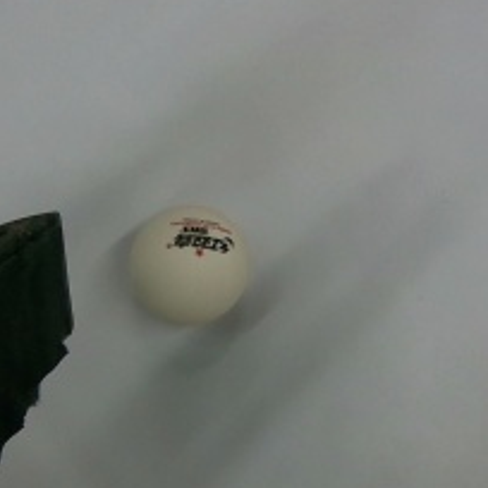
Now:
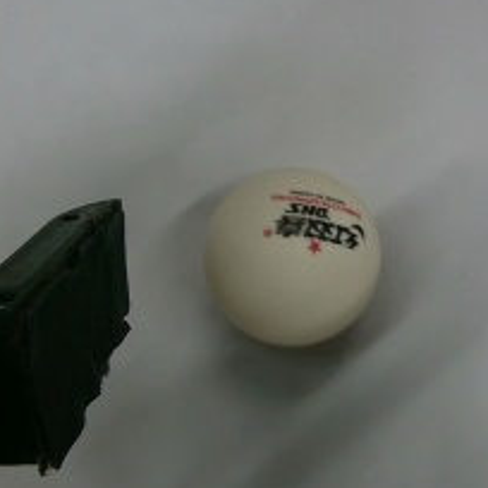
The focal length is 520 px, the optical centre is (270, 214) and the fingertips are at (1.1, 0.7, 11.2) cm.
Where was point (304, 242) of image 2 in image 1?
[192, 250]
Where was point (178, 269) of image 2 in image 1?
[112, 284]
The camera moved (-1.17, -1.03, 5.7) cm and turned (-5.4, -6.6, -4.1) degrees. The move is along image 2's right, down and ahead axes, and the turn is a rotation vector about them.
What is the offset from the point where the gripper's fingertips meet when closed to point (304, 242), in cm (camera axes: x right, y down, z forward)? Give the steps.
In image 1: (192, 250)
Lens distortion: small
Corrected for the turn = (192, 250) rotated by (5.4, 6.6, 4.1) degrees = (252, 197)
Disparity in x = 252 − 304 = -52 px
Pixels from centre = 252 − 270 = -18 px
Depth = (focal length × move right − pixels from centre × move ahead) / disparity = (520 × (-1.17) − (-18) × 5.7) / (-52) = (-608.4 − (-102.6)) / (-52) = -505.8 / (-52) = 9.7 cm
Right of the camera = (x − centre x) × depth / focal length = (304 − 270) × 9.7 / 520 = 0.6 cm
Down from the camera = (y − centre y) × depth / focal length = (242 − 214) × 9.7 / 520 = 0.5 cm
From the fingertips = (right, down, depth) − fingertips = (0.6, 0.5, 9.7) − (1.1, 0.7, 11.2) = (-0.5, -0.2, -1.5) cm
Between the fingers? yes
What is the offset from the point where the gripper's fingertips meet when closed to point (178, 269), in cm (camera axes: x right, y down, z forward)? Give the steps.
In image 1: (112, 284)
Lens distortion: small
Corrected for the turn = (112, 284) rotated by (5.4, 6.6, 4.1) degrees = (174, 224)
Disparity in y = 224 − 269 = -45 px
Pixels from centre = 224 − 214 = 10 px
Depth = (focal length × move down − pixels from centre × move ahead) / disparity = (520 × (-1.03) − 10 × 5.7) / (-45) = (-535.6 − 57) / (-45) = -592.6 / (-45) = 13.2 cm
Right of the camera = (x − centre x) × depth / focal length = (178 − 270) × 13.2 / 520 = -2.3 cm
Down from the camera = (y − centre y) × depth / focal length = (269 − 214) × 13.2 / 520 = 1.4 cm
From the fingertips = (right, down, depth) − fingertips = (-2.3, 1.4, 13.2) − (1.1, 0.7, 11.2) = (-3.4, 0.7, 2.0) cm
Between the fingers? no
